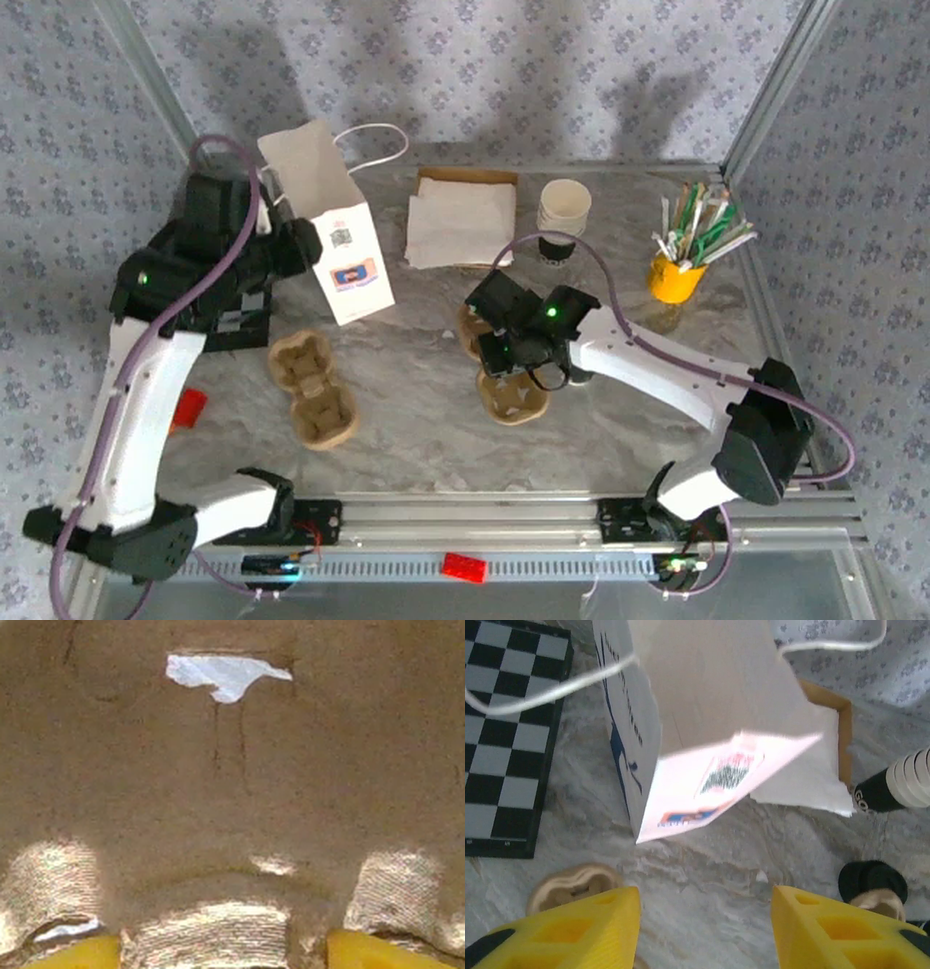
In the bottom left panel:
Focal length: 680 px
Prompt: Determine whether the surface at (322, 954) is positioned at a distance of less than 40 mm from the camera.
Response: nope

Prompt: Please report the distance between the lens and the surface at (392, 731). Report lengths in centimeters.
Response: 9.8

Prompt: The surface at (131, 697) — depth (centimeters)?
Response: 10.2

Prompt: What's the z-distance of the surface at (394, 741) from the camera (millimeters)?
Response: 98

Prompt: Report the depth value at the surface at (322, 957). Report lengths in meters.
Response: 0.088

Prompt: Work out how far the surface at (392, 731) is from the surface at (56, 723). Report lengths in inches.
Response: 1.9

